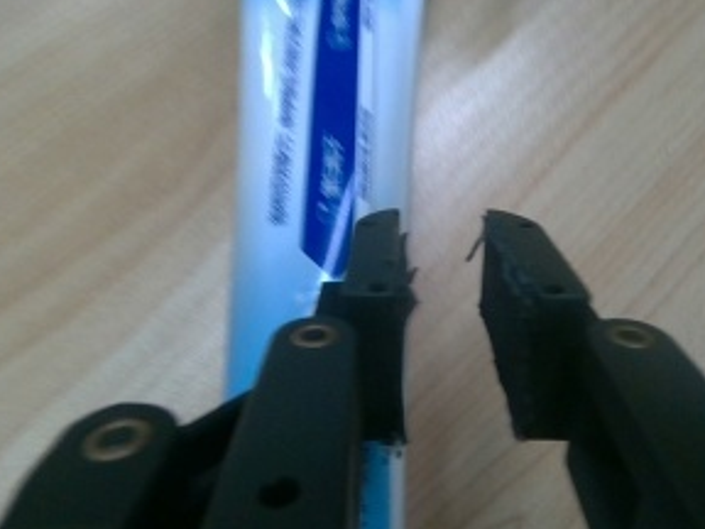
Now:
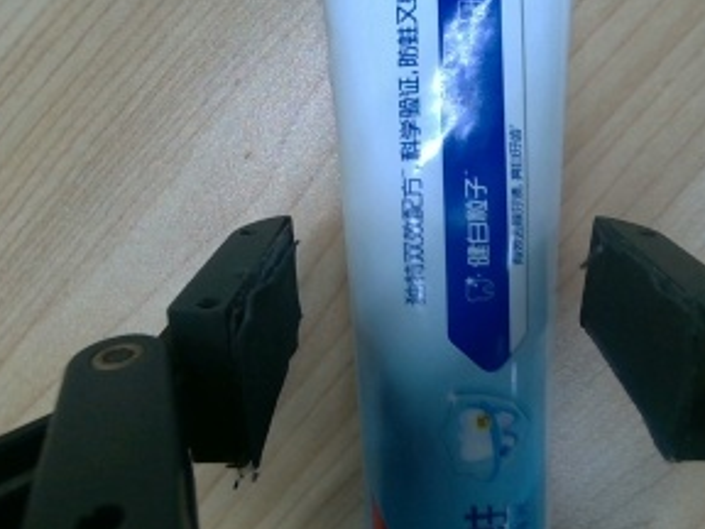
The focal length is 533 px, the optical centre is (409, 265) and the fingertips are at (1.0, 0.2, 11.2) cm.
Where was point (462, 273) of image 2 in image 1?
[316, 197]
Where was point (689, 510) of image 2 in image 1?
[561, 503]
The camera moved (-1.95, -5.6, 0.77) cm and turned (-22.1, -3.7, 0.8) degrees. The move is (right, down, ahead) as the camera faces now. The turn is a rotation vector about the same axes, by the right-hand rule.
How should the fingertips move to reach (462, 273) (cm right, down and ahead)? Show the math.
Match in image 1: (316, 197)
Lens distortion: small
Corrected for the turn = (316, 197) rotated by (22.1, 3.7, -0.8) degrees = (339, -32)
Disparity in y = -32 - 273 = -305 px
Pixels from centre = -32 - 265 = -297 px
Depth = (focal length * move down - pixels from centre * move ahead) / disparity = (533 * (-5.6) - (-297) * 0.77) / (-305) = (-2984.8 - (-228.69)) / (-305) = -2756.11 / (-305) = 9.0 cm
Right of the camera = (x - centre x) * depth / focal length = (462 - 409) * 9.0 / 533 = 0.9 cm
Down from the camera = (y - centre y) * depth / focal length = (273 - 265) * 9.0 / 533 = 0.1 cm
From the fingertips = (right, down, depth) - fingertips = (0.9, 0.1, 9.0) - (1.0, 0.2, 11.2) = (-0.1, -0.1, -2.2) cm
Between the fingers? yes
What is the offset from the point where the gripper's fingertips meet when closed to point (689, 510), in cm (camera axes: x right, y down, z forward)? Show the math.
Match in image 1: (561, 503)
Lens distortion: small
Corrected for the turn = (561, 503) rotated by (22.1, 3.7, -0.8) degrees = (586, 283)
Disparity in y = 283 - 510 = -227 px
Pixels from centre = 283 - 265 = 18 px
Depth = (focal length * move down - pixels from centre * move ahead) / disparity = (533 * (-5.6) - 18 * 0.77) / (-227) = (-2984.8 - 13.86) / (-227) = -2998.66 / (-227) = 13.2 cm
Right of the camera = (x - centre x) * depth / focal length = (689 - 409) * 13.2 / 533 = 6.9 cm
Down from the camera = (y - centre y) * depth / focal length = (510 - 265) * 13.2 / 533 = 6.1 cm
From the fingertips = (right, down, depth) - fingertips = (6.9, 6.1, 13.2) - (1.0, 0.2, 11.2) = (5.9, 5.9, 2.0) cm
Between the fingers? no
